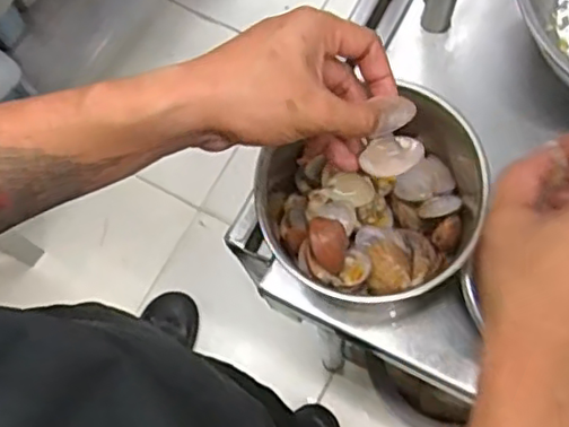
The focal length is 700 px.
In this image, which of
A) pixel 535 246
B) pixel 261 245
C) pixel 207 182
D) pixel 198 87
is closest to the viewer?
pixel 535 246

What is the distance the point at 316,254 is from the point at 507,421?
202 millimetres

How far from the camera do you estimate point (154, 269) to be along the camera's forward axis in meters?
1.431

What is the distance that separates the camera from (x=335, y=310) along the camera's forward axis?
1.848 ft

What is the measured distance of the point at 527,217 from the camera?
1.137 ft

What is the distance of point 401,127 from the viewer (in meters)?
0.434

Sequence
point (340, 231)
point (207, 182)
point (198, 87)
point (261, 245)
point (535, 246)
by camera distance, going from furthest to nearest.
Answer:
point (207, 182) > point (261, 245) > point (340, 231) > point (198, 87) > point (535, 246)

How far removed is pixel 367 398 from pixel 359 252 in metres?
0.964

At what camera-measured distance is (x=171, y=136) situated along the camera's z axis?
0.375 meters

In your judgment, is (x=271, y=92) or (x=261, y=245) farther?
(x=261, y=245)

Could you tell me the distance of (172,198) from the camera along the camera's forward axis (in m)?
1.487

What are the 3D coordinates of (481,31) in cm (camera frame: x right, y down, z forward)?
(17.4, -16.1, 61.3)

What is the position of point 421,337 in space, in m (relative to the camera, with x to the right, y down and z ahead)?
(0.107, 0.096, 0.543)

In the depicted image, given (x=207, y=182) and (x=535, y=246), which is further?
(x=207, y=182)

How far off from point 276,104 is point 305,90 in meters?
0.020

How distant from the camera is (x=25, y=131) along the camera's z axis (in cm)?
35.8

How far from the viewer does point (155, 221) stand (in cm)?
147.1

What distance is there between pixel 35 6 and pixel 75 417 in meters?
1.335

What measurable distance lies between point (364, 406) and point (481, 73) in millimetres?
926

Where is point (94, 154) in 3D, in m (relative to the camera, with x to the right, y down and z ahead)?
(-0.100, -0.031, 0.373)

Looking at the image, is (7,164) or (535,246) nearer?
(535,246)

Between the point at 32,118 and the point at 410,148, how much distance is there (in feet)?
0.718

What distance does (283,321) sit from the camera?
4.645ft
